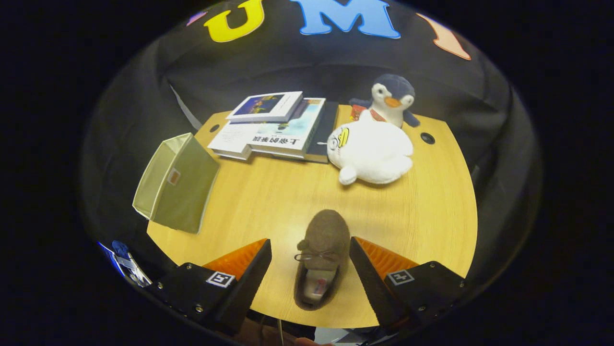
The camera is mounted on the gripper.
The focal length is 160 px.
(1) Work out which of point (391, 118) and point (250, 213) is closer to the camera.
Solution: point (391, 118)
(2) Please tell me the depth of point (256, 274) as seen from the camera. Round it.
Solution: 0.09m
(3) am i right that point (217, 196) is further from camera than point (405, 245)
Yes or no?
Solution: yes
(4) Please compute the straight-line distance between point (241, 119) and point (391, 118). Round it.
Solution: 0.43m
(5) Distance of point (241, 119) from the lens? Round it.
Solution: 0.43m
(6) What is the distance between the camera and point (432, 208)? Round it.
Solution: 0.29m
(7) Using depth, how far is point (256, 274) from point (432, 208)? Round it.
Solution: 0.39m
